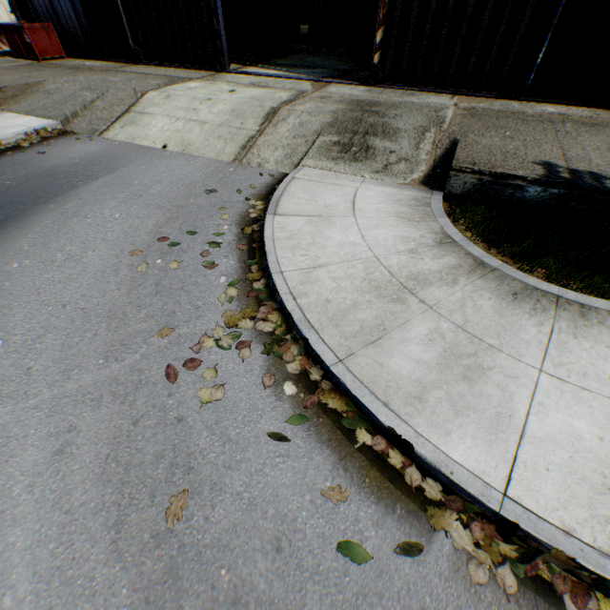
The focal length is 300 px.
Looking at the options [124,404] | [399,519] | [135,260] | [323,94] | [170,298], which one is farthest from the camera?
[323,94]

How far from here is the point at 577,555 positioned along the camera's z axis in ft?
6.47

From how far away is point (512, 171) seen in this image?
5188 millimetres

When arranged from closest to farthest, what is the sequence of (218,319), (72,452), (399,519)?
(399,519) → (72,452) → (218,319)

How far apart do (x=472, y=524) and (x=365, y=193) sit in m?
5.01

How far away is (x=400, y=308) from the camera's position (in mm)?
3547

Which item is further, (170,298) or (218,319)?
(170,298)

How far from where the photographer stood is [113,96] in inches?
374

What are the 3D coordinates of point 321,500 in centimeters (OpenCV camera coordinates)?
(13, 151, 235)

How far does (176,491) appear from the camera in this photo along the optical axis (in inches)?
93.8

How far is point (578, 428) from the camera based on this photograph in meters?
2.56

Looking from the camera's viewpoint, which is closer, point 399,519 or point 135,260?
point 399,519

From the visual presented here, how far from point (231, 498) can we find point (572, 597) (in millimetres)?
2359

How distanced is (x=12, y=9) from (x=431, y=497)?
76.8 feet

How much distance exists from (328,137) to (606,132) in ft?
20.4

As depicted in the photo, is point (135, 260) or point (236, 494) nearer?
point (236, 494)

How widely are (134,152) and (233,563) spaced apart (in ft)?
28.7

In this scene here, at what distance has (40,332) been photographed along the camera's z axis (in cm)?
351

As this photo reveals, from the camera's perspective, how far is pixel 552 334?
3.29 meters

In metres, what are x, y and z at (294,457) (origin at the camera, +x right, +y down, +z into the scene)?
(-0.08, 1.28, 2.57)

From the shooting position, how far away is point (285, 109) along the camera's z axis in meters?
8.03

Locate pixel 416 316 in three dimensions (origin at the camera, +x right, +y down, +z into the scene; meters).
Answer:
(1.27, 0.13, 3.45)

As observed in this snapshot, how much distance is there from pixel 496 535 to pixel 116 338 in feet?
12.9
